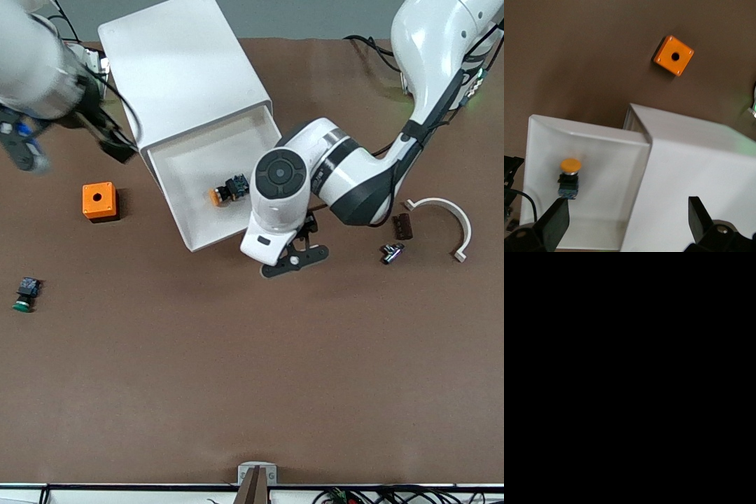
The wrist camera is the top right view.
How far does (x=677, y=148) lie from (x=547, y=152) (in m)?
0.249

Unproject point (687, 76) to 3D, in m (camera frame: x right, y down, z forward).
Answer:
(0.176, -0.150, 0.610)

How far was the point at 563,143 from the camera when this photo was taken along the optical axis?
404 millimetres

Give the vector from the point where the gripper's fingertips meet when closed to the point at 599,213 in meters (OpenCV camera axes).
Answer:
(-0.070, 0.145, 0.315)

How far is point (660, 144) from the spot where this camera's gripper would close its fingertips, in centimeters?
20.1

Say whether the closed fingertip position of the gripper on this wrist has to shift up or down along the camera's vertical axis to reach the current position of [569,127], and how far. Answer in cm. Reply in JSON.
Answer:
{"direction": "up", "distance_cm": 5.7}

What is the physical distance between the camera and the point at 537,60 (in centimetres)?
54.0

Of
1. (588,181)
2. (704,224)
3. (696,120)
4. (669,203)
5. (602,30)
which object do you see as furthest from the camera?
(696,120)

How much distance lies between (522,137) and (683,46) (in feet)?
1.706

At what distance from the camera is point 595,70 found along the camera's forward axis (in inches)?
22.36

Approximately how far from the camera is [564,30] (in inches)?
20.53

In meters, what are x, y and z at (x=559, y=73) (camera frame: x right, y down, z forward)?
(-0.188, -0.143, 0.559)

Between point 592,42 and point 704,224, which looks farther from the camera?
point 592,42

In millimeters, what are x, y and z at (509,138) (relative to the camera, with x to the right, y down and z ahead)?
(-350, 36, 608)

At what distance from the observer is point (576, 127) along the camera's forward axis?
0.338 meters

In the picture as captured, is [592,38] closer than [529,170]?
No

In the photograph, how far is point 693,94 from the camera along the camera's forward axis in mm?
634

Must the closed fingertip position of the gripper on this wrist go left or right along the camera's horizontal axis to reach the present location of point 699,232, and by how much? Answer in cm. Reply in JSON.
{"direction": "right", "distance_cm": 4.2}

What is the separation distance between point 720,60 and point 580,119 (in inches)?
18.14

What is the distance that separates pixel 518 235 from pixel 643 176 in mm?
284

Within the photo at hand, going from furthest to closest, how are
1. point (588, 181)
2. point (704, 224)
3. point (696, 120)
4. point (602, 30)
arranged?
point (696, 120) > point (602, 30) > point (588, 181) > point (704, 224)

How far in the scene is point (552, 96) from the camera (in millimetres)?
580

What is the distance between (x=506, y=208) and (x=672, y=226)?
348mm

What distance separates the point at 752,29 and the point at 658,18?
0.289 m

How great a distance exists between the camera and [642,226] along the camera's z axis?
0.418 metres

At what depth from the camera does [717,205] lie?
1.397ft
